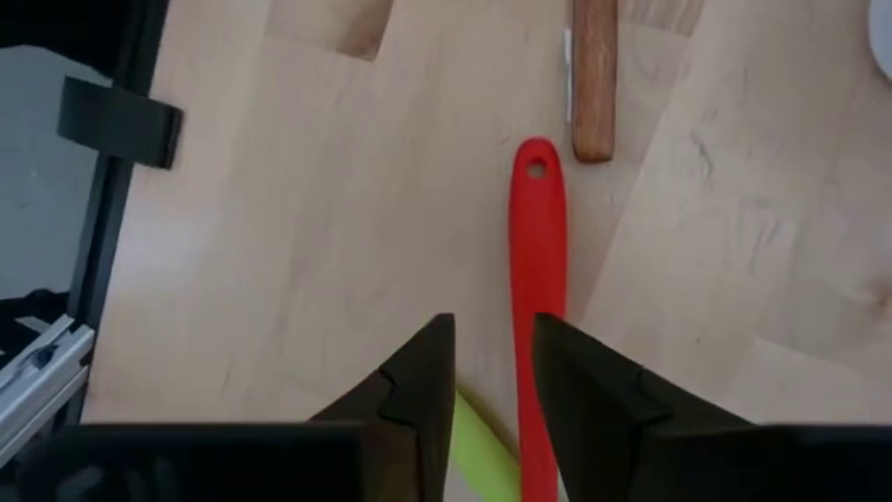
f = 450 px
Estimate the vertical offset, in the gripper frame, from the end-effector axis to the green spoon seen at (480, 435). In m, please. 0.050 m down
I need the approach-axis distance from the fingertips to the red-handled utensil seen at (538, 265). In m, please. 0.032 m
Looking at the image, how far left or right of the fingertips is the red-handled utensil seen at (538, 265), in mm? 17 mm right
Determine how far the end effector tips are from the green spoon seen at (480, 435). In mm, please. 54 mm
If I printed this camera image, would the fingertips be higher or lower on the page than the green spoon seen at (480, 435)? higher
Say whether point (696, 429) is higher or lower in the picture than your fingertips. lower
